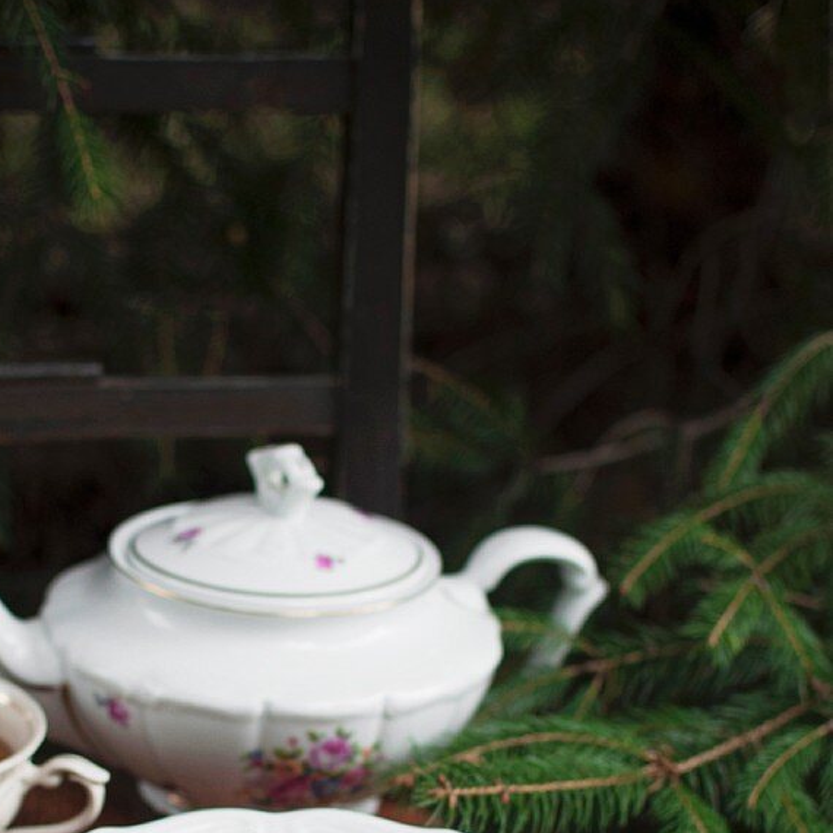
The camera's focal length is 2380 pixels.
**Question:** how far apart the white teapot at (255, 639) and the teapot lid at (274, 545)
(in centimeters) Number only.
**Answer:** 3.9

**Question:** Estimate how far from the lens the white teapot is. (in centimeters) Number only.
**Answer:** 84.5

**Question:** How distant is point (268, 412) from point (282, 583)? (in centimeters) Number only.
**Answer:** 14.8

